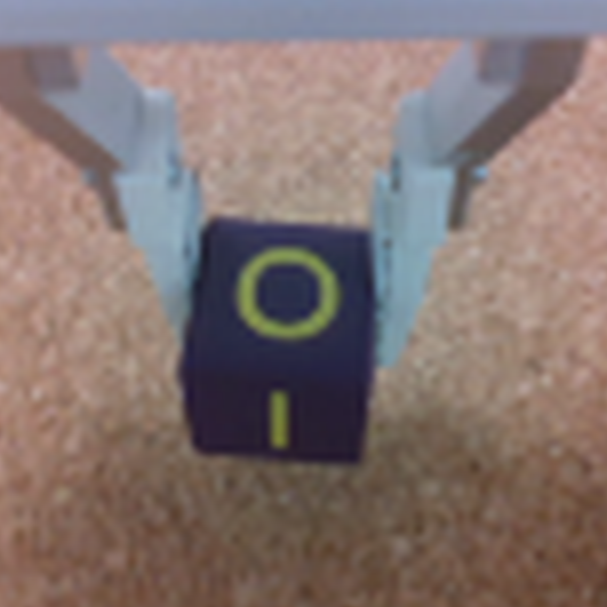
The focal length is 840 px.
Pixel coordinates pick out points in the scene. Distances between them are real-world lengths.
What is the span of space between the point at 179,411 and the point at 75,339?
37 mm

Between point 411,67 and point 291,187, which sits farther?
point 411,67

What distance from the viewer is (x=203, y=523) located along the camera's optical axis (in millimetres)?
195

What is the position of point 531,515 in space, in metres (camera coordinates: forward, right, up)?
(0.198, 0.054, -0.050)

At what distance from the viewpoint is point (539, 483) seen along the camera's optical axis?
8.02 inches

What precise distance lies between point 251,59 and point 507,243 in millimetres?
120

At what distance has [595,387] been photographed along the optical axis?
22.2 cm

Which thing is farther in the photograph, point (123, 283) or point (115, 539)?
point (123, 283)

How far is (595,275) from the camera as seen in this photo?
0.807ft

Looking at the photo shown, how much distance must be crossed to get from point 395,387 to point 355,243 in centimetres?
5.3

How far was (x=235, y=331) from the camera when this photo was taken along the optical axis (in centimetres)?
16.8

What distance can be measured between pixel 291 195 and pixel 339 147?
0.092 feet

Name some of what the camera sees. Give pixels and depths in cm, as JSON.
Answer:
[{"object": "cork board", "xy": [91, 499], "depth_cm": 19.9}, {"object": "purple block", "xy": [275, 339], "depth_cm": 16.7}]

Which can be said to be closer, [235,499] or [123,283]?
[235,499]

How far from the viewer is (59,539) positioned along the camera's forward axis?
19.2 centimetres

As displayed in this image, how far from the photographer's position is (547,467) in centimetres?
20.6

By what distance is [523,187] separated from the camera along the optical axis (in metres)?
0.27

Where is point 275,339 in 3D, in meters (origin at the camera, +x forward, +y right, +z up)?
(0.167, -0.006, -0.007)
